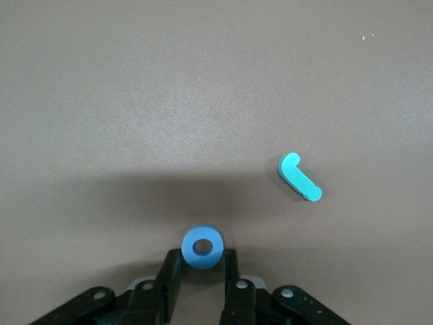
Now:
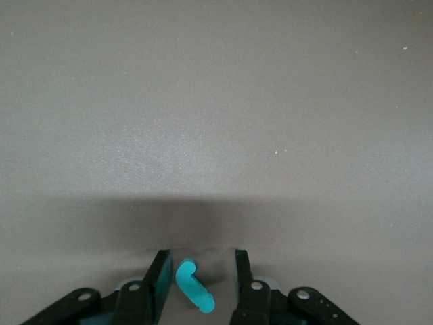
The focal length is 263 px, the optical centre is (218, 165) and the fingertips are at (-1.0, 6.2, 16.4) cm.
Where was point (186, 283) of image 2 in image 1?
[292, 173]
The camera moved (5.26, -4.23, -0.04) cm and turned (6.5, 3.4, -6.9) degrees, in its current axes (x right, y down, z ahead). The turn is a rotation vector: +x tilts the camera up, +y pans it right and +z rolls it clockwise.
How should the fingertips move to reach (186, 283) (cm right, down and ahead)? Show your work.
In image 1: (292, 173)
Lens distortion: small
Corrected for the turn = (292, 173) rotated by (-6.5, -3.4, 6.9) degrees = (273, 211)
Parallax in x = 273 - 186 = 87 px
Pixels from centre = 273 - 218 = 55 px
Depth = (focal length * move right - pixels from centre * move ahead) / parallax = (263 * 5.26 - 55 * (-0.04)) / 87 = (1383.38 - (-2.2)) / 87 = 1385.58 / 87 = 15.9 cm
Right of the camera = (x - centre x) * depth / focal length = (186 - 218) * 15.9 / 263 = -1.9 cm
Down from the camera = (y - centre y) * depth / focal length = (283 - 165) * 15.9 / 263 = 7.1 cm
Offset = (right, down, depth) - fingertips = (-1.9, 7.1, 15.9) - (-1.0, 6.2, 16.4) = (-0.9, 0.9, -0.5) cm
Between the fingers? yes
